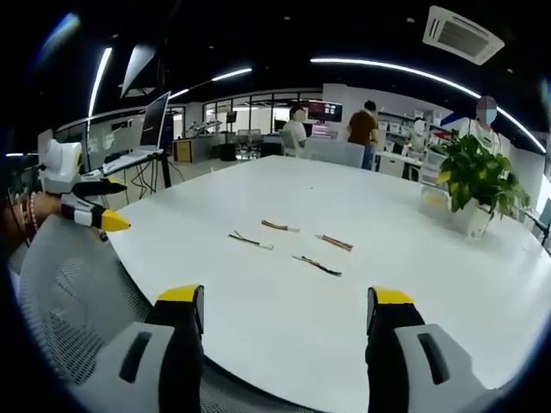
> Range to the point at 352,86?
About 437.7 centimetres
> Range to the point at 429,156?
About 193.7 centimetres
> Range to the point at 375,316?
About 7.5 centimetres
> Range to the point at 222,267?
About 28.2 centimetres
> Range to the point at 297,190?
About 63.7 centimetres
